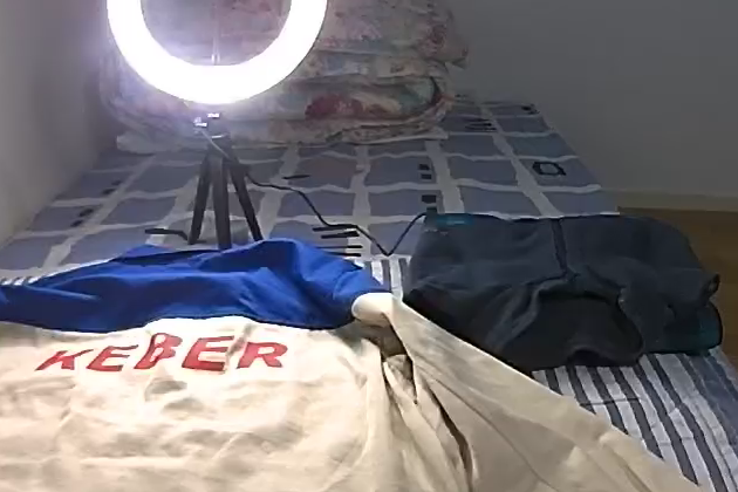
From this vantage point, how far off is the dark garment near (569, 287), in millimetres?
Its depth is about 701 millimetres.
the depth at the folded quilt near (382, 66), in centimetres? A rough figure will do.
Somewhere near 136 centimetres.
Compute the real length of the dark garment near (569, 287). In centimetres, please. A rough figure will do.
Best guess, 31 centimetres.
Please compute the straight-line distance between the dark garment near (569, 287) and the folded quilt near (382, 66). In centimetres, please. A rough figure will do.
About 85 centimetres.
